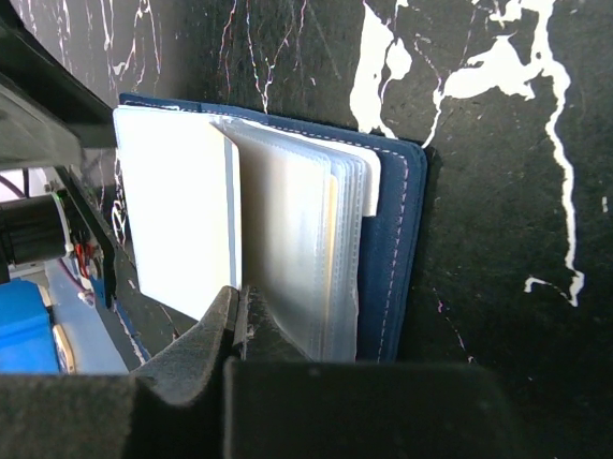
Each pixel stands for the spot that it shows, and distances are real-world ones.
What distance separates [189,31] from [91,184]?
22.4 cm

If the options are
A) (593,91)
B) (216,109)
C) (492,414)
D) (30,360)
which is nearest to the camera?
(492,414)

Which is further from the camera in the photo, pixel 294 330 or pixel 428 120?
pixel 294 330

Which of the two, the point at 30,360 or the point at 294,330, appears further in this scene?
the point at 30,360

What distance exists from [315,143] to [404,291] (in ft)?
0.156

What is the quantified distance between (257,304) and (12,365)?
2.643 ft

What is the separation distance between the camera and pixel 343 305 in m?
0.134

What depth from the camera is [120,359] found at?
0.415 metres

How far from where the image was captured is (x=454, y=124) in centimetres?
10.5

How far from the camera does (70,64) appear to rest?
33.9 cm

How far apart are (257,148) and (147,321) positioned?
9.03 inches

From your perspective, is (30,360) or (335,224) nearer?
(335,224)

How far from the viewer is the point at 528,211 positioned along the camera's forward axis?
0.096 m

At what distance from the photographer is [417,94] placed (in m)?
0.110

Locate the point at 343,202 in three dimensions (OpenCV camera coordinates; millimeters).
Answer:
(9, -7, 121)

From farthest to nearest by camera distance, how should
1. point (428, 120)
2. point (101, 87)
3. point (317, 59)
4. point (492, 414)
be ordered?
point (101, 87), point (317, 59), point (428, 120), point (492, 414)

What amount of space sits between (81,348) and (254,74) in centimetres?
56.3

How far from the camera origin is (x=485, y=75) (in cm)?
9.7

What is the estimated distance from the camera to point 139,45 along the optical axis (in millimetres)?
230

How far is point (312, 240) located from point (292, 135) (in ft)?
0.108

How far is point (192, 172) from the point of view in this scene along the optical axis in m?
0.168

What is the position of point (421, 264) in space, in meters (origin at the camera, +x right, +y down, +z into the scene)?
(0.029, 0.009, 0.120)

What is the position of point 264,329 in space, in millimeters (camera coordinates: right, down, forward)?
(-9, 22, 100)
